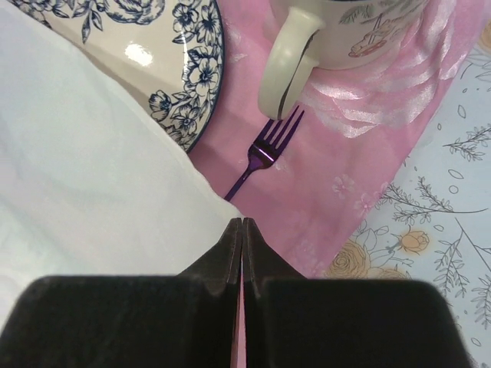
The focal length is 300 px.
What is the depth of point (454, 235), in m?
0.22
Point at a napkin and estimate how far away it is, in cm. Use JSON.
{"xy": [103, 195], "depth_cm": 25.0}
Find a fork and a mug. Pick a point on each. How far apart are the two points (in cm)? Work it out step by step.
Fork: pixel (268, 146), depth ≈ 24.2 cm
Mug: pixel (334, 34), depth ≈ 15.7 cm
Difference across the image ≈ 5.5 cm
Depth difference = 24.2 - 15.7 = 8.5 cm
Distance = √(difference across the image² + depth difference²) = √(5.5² + 8.5²) = 10.1 cm
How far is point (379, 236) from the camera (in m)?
0.23
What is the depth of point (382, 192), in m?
0.22
